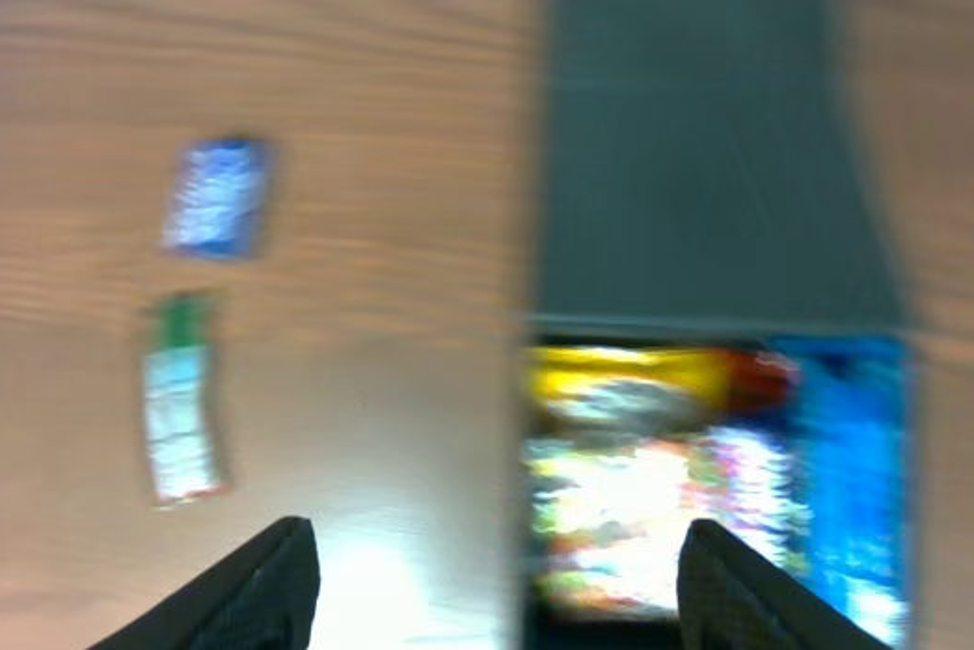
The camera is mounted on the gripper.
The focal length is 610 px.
What distance lies between the green packet and the tips of the gripper? Measure in centimetres. Leave out the unit. -> 38.6
